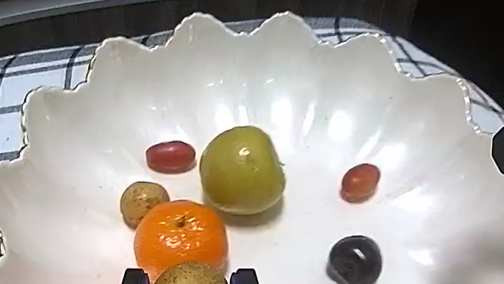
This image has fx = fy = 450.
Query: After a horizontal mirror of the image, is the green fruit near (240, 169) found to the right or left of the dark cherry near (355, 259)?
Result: Right.
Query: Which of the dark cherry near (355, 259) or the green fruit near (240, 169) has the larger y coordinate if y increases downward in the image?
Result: The dark cherry.
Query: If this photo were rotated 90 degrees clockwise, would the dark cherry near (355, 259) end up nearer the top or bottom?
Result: Bottom.
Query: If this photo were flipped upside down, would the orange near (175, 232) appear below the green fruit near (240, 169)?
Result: No.
